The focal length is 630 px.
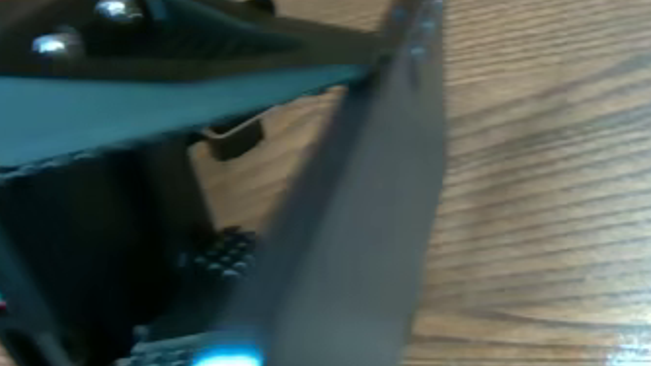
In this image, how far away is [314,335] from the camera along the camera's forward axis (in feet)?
0.321

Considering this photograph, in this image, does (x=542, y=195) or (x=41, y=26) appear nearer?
(x=41, y=26)

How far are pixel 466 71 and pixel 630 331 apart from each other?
0.159 m

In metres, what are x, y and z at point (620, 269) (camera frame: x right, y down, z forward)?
(0.132, 0.039, 0.265)

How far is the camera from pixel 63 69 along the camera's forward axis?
13.1cm

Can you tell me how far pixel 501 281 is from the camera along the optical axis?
29.4 centimetres

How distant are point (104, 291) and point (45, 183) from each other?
3.5 centimetres

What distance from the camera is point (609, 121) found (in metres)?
0.285

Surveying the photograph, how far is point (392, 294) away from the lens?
144 millimetres

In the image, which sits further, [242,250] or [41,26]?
[242,250]

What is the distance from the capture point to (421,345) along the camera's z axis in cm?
30.7

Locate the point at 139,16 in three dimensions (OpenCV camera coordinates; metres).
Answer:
(-0.042, -0.038, 0.158)

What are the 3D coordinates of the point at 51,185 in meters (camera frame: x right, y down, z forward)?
(-0.062, 0.001, 0.158)

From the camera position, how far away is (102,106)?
0.131m

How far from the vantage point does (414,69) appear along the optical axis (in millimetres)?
152

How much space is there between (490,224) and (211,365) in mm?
243

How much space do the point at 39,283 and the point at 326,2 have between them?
0.940 ft

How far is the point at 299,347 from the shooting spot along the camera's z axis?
0.092 meters

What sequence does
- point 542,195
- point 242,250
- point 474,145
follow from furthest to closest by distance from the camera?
1. point 474,145
2. point 542,195
3. point 242,250

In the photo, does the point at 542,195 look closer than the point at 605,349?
No

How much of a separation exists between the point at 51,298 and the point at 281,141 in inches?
9.46

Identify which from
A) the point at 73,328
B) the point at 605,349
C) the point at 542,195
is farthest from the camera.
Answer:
the point at 542,195

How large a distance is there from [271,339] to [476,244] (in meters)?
0.237
